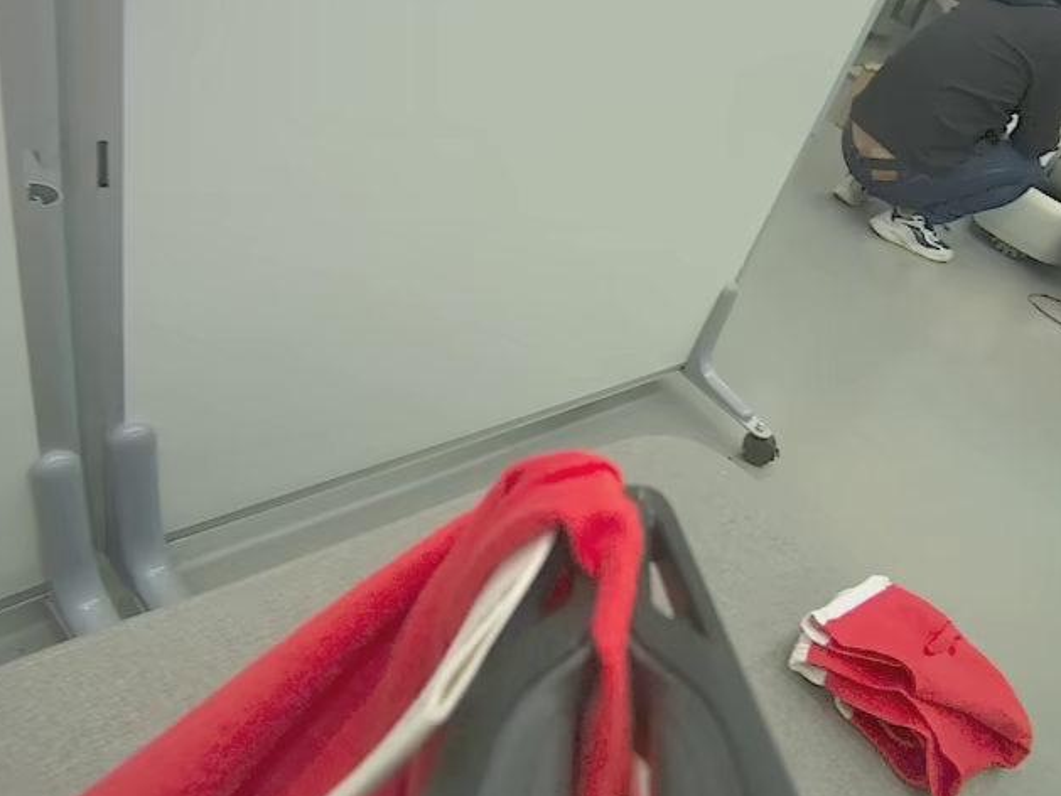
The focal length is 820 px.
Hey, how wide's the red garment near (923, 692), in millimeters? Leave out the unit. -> 141
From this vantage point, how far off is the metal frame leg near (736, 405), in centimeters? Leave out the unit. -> 146.1
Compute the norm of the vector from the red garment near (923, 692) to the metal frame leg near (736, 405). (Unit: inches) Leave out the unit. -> 37.8
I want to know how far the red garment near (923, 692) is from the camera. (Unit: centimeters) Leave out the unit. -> 54.0
